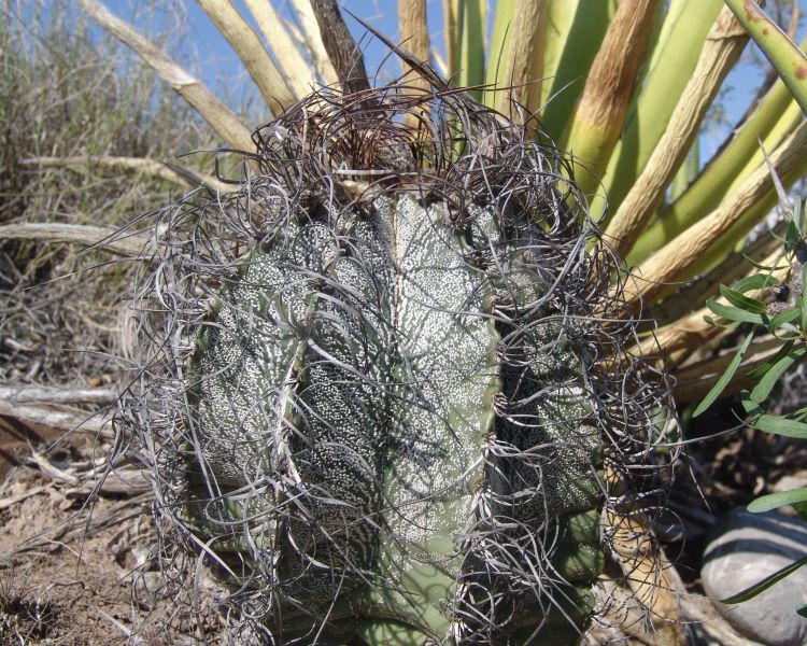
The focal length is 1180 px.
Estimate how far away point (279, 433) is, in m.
0.483
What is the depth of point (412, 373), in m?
0.504
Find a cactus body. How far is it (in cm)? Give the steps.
Location: (393, 412)
Edge pixels: (357, 209), (432, 635)
Size in pixels = √((432 - 357)² + (635 - 209)²) = 433 px
Actual size ≈ 18.8 cm
Depth = focal length × actual size / size in pixels = 1180 × 18.8 / 433 = 51.2 cm
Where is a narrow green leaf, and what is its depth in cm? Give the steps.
Location: (723, 378)
Edge pixels: (695, 417), (753, 335)
Size in pixels = √((753 - 695)² + (417 - 335)²) = 100 px
Actual size ≈ 4.6 cm
Depth = focal length × actual size / size in pixels = 1180 × 4.6 / 100 = 54.3 cm
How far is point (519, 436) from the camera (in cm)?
51.8
